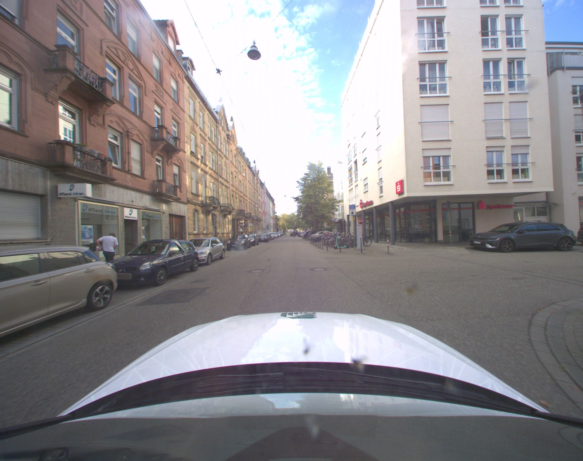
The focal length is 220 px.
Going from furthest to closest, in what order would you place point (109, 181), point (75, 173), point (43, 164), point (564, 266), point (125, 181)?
point (125, 181) > point (109, 181) > point (75, 173) > point (43, 164) > point (564, 266)

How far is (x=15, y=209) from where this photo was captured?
7315 mm

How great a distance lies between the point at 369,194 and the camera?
2017 centimetres

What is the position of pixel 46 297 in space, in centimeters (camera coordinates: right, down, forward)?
(-435, 117, 381)

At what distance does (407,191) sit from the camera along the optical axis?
13604 mm

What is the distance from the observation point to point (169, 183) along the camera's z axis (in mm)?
15785

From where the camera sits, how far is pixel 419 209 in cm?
1666

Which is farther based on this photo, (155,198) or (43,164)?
(155,198)

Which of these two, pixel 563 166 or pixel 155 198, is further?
pixel 563 166

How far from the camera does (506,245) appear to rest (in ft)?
38.8

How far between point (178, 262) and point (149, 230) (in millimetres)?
9111

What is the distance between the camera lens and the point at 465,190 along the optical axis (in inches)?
535

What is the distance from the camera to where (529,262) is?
799 cm

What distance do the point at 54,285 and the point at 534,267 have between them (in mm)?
12617

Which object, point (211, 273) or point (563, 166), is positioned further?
point (563, 166)

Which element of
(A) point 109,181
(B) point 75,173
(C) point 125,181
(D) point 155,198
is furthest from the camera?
(D) point 155,198

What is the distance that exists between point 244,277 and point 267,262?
3.57 metres

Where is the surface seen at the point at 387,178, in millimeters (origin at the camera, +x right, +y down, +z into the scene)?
(6867, -3748, 16218)

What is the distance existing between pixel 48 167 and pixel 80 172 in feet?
2.84

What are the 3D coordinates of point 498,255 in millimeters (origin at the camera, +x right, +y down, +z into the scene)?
(9545, 1236, 10269)

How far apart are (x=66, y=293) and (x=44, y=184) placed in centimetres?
680

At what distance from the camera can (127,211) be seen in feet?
39.1

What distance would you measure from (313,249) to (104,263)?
44.9 feet
